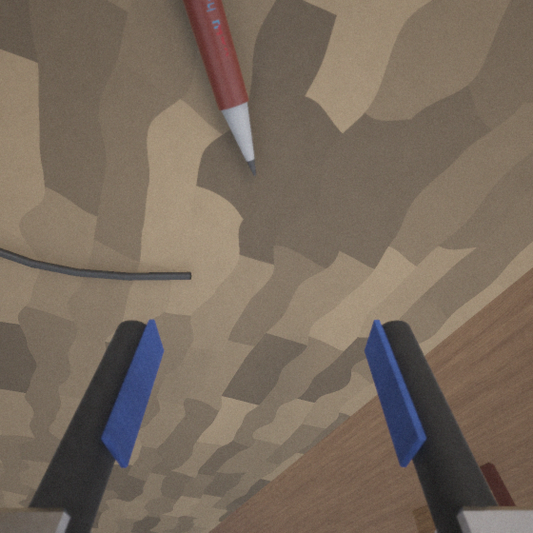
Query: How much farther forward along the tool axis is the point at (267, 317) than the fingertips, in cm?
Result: Still 6.0 cm.
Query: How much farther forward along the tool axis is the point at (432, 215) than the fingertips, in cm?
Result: Still 6.1 cm.
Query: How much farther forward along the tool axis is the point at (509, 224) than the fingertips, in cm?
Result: Still 6.1 cm.
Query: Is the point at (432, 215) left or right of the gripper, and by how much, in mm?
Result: Close to 81 mm to the right.
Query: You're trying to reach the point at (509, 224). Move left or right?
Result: Easy: right.
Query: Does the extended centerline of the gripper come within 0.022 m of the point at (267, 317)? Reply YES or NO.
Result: NO
